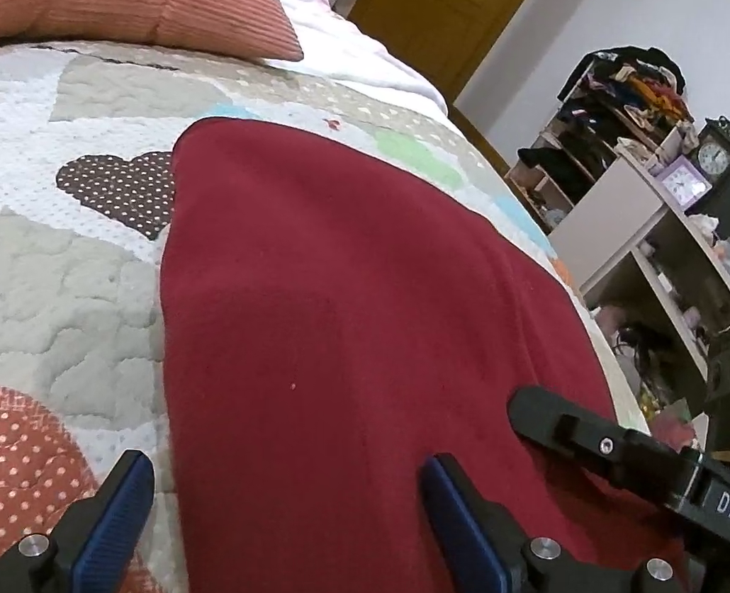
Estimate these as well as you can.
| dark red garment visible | 1 |
